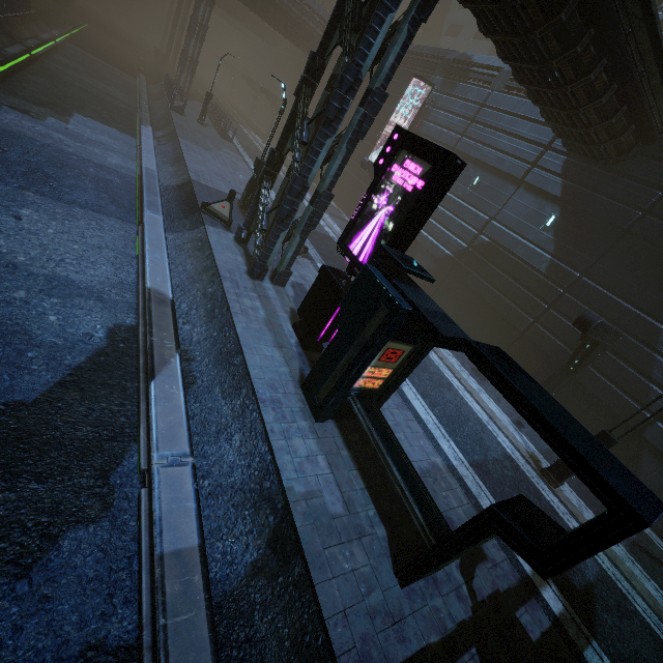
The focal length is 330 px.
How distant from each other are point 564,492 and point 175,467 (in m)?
12.4

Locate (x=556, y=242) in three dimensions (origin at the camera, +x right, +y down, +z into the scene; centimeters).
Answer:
(1126, -443, 1656)

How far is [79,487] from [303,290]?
9097 mm

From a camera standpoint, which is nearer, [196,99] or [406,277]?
[406,277]

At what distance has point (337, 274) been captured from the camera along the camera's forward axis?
930 cm

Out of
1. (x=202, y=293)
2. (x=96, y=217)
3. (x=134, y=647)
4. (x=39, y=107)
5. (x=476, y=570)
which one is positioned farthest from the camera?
(x=39, y=107)

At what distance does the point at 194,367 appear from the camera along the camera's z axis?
326 inches

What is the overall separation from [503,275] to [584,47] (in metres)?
9.97

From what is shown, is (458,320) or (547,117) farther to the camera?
(458,320)

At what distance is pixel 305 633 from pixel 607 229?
18758 mm

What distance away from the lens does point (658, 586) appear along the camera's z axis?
9.72 metres

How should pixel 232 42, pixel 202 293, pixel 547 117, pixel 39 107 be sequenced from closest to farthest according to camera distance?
pixel 202 293 < pixel 547 117 < pixel 39 107 < pixel 232 42

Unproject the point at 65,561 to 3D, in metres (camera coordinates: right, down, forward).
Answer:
(-3.69, 3.20, 4.60)

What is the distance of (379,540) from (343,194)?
30636 mm

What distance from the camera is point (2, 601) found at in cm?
406

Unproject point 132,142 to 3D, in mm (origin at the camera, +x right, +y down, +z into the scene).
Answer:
(-11561, -10961, 19219)

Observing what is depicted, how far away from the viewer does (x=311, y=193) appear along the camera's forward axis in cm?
3016

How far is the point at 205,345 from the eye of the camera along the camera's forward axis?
8.84m

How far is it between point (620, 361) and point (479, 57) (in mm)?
21762

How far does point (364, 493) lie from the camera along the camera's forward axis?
678cm

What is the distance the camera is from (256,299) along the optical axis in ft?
34.5

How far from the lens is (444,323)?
20.8 ft

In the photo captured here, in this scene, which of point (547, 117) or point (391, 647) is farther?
point (547, 117)
